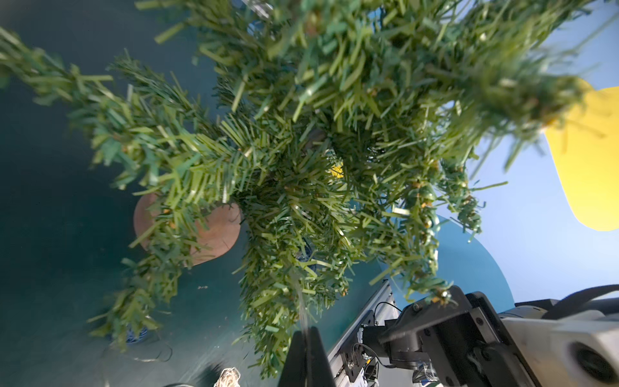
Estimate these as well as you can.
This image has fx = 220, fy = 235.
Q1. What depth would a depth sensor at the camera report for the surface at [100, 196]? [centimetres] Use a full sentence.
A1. From where the picture was taken, the surface at [100, 196] is about 22.1 cm away.

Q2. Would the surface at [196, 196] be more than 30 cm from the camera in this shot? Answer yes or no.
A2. no

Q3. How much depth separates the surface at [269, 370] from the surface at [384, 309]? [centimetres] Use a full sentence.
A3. The additional distance from the camera to the surface at [384, 309], beyond the surface at [269, 370], is 53.7 cm.

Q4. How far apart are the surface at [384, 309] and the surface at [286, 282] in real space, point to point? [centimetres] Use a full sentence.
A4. The distance of the surface at [384, 309] from the surface at [286, 282] is about 64.5 cm.

